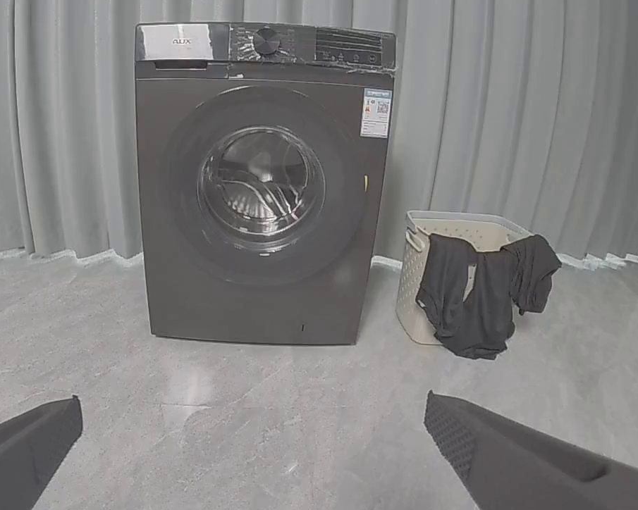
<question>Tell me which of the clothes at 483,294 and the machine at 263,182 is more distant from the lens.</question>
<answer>The farther one is the clothes.</answer>
